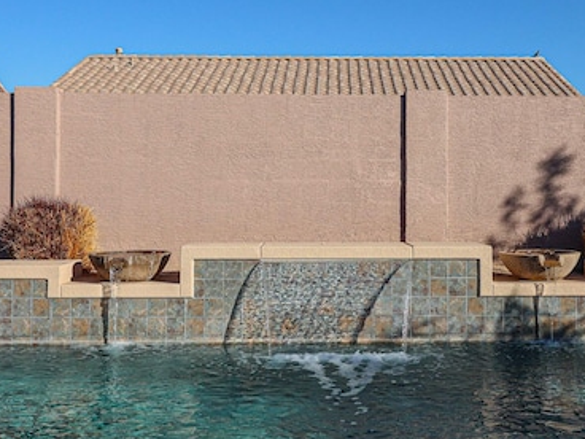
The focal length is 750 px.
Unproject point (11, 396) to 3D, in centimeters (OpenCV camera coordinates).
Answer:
(-238, 150, 662)

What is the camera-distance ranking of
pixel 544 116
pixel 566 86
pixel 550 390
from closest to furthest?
pixel 550 390 → pixel 544 116 → pixel 566 86

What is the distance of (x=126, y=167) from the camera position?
470 inches

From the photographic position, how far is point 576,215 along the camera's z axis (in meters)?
11.7

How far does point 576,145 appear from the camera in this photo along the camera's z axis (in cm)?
1170

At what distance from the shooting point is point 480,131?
1177 cm

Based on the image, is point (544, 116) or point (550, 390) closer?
point (550, 390)

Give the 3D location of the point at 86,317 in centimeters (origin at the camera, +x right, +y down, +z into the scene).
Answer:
(-238, 113, 893)

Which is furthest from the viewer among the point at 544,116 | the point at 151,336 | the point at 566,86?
the point at 566,86

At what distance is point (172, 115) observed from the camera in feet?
39.1

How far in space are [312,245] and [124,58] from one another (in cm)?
1327

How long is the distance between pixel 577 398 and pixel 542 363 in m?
1.26

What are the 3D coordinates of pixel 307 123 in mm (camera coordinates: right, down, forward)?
(245, -1541, 11875)

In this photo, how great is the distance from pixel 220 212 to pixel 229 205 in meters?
0.18

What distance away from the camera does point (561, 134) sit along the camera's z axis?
11.7 meters

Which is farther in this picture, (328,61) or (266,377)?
(328,61)

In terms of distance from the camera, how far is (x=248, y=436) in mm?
5533

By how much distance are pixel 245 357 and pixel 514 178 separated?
582 centimetres

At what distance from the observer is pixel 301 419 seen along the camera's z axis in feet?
19.4

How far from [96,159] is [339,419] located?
24.4 ft

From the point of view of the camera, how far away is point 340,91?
16926 millimetres

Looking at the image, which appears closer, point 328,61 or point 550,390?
point 550,390

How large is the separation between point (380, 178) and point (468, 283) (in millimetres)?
3468
